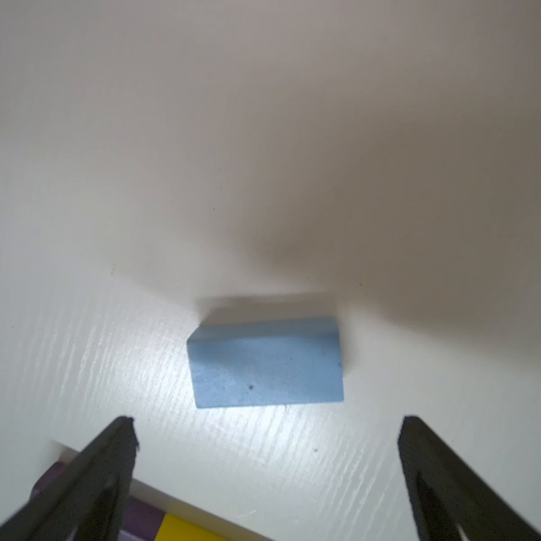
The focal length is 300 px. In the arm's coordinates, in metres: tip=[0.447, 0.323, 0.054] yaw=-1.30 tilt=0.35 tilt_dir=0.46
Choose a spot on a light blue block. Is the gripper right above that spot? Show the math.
Light blue block: pixel (267, 365)
Going straight down, the gripper lands at: (268, 392)
Error right in the picture: about 0.000 m
Error up in the picture: about 0.010 m
Picture right, in the arm's axes = (cos(yaw), sin(yaw)) = (cos(-1.30), sin(-1.30)) = (0.267, -0.964)
Picture up, in the arm's axes = (-sin(yaw), cos(yaw)) = (0.964, 0.267)
Move = error right * picture right + error up * picture up = 0.000 * (0.267, -0.964) + 0.010 * (0.964, 0.267) = (0.010, 0.003) m
New position = tip + move = (0.447, 0.323) + (0.010, 0.003) = (0.457, 0.326) m
Distance to move = sqrt(0.010^2 + 0.003^2) = 0.010 m
Lined up (within 0.02 m)? 0.010 < 0.02, so yes
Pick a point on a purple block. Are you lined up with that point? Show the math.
Purple block: pixel (147, 519)
Going straight down, the gripper lands at: (268, 392)
Error right in the picture: about -0.058 m
Error up in the picture: about -0.069 m
Picture right, in the arm's axes = (cos(yaw), sin(yaw)) = (cos(-1.30), sin(-1.30)) = (0.267, -0.964)
Picture up, in the arm's axes = (-sin(yaw), cos(yaw)) = (0.964, 0.267)
Move = error right * picture right + error up * picture up = -0.058 * (0.267, -0.964) + (-0.069) * (0.964, 0.267) = (-0.082, 0.037) m
New position = tip + move = (0.447, 0.323) + (-0.082, 0.037) = (0.365, 0.360) m
Distance to move = sqrt((-0.082)^2 + 0.037^2) = 0.090 m
Lined up (within 0.02 m)? 0.090 >= 0.02, so no
